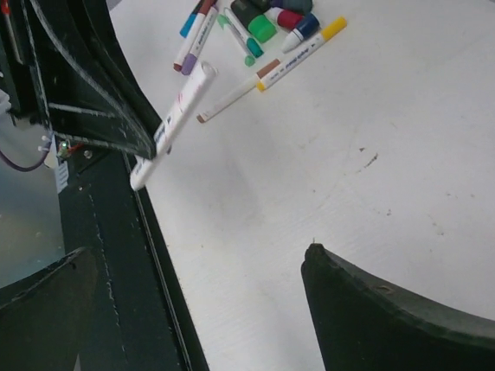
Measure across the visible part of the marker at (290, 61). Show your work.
True size ≈ 12.1 cm
Opposite edges: (258, 87), (344, 19)
Size in pixels = √((344 - 258)² + (87 - 19)²) = 110 px
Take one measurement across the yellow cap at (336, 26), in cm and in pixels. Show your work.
True size ≈ 3.1 cm
Opposite edges: (323, 36), (346, 19)
Size in pixels = √((346 - 323)² + (36 - 19)²) = 29 px
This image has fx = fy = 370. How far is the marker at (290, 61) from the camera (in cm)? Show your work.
Distance from the camera = focal length × true size / size in pixels = 370 × 12.1 / 110 = 40.7 cm
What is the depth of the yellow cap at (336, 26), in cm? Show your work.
Distance from the camera = focal length × true size / size in pixels = 370 × 3.1 / 29 = 39.6 cm
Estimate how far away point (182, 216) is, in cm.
44.4
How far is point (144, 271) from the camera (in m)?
0.442
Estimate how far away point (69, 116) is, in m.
0.265
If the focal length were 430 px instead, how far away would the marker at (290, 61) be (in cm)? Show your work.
Distance from the camera = focal length × true size / size in pixels = 430 × 12.1 / 110 = 47.3 cm
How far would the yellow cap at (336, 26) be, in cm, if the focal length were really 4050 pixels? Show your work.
Distance from the camera = focal length × true size / size in pixels = 4050 × 3.1 / 29 = 432.9 cm
